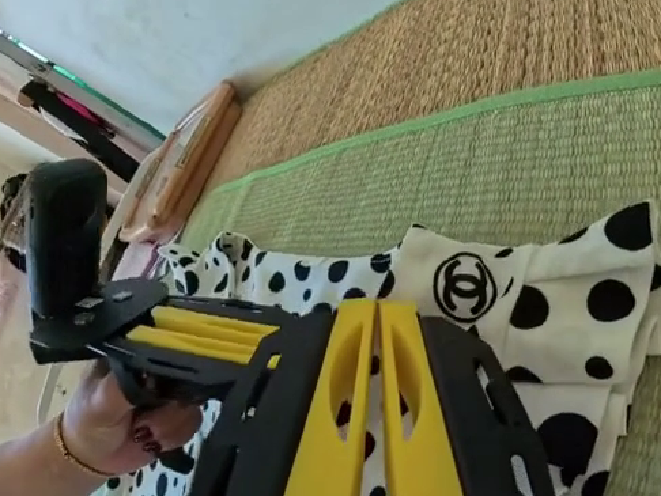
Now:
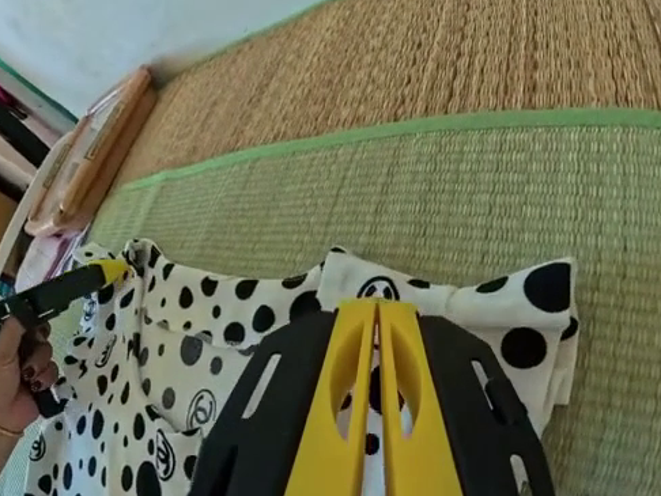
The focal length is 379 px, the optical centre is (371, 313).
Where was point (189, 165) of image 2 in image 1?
[278, 164]
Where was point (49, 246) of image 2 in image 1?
[143, 251]
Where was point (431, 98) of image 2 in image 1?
[506, 77]
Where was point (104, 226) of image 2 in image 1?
[196, 226]
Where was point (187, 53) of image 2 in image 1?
[267, 66]
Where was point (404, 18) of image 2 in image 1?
[472, 9]
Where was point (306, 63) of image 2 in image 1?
[383, 61]
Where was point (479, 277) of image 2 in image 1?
[563, 233]
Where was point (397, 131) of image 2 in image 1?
[475, 110]
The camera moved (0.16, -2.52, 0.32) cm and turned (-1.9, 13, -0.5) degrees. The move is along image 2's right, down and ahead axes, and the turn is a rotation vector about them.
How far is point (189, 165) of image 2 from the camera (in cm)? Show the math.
Match in image 1: (278, 164)
Lens distortion: too large to triangulate
Estimated depth ≈ 36.8 cm
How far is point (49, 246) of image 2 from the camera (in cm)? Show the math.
Match in image 1: (143, 251)
Lens distortion: too large to triangulate
Estimated depth ≈ 56.3 cm
